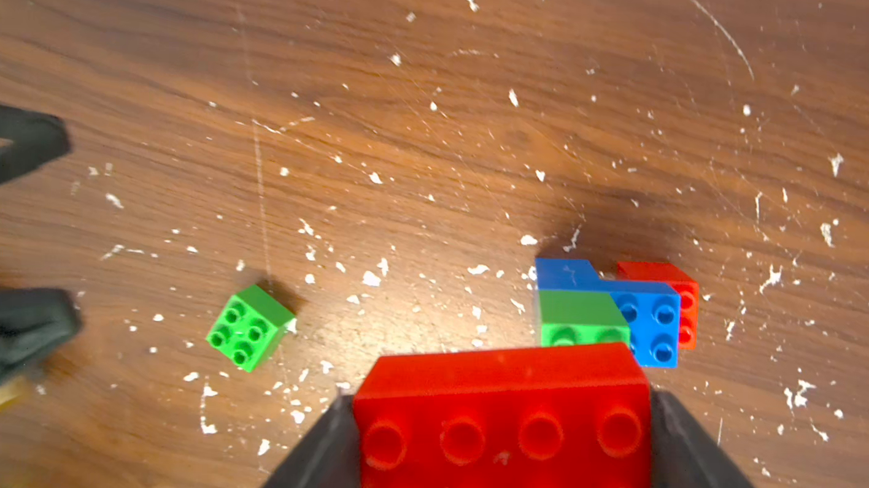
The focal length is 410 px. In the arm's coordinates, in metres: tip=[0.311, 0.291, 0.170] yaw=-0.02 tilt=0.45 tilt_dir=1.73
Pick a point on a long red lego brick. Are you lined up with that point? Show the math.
Long red lego brick: at (503, 428)
Spot straight below the gripper: (495, 422)
Error right in the image ≈ 0.003 m
Error up in the image ≈ 0.007 m
Image right, in the arm's axes = (cos(yaw), sin(yaw)) = (cos(-0.02), sin(-0.02)) = (1.000, -0.020)
Image up, in the arm's axes = (-sin(yaw), cos(yaw)) = (0.020, 1.000)
Move = error right * image right + error up * image up = 0.003 * (1.000, -0.020) + 0.007 * (0.020, 1.000) = (0.003, 0.007) m
New position = tip + move = (0.311, 0.291) + (0.003, 0.007) = (0.314, 0.298) m
Length of the move = sqrt(0.003^2 + 0.007^2) = 0.008 m
Lined up (within 0.02 m)? 0.008 < 0.02, so yes
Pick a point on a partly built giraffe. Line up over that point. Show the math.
Partly built giraffe: at (610, 312)
Spot straight below the gripper: (495, 422)
Error right in the image ≈ 0.039 m
Error up in the image ≈ 0.005 m
Image right, in the arm's axes = (cos(yaw), sin(yaw)) = (cos(-0.02), sin(-0.02)) = (1.000, -0.020)
Image up, in the arm's axes = (-sin(yaw), cos(yaw)) = (0.020, 1.000)
Move = error right * image right + error up * image up = 0.039 * (1.000, -0.020) + 0.005 * (0.020, 1.000) = (0.039, 0.004) m
New position = tip + move = (0.311, 0.291) + (0.039, 0.004) = (0.350, 0.295) m
Length of the move = sqrt(0.039^2 + 0.004^2) = 0.039 m
Lined up to begin with (within 0.02 m)? 0.039 >= 0.02, so no
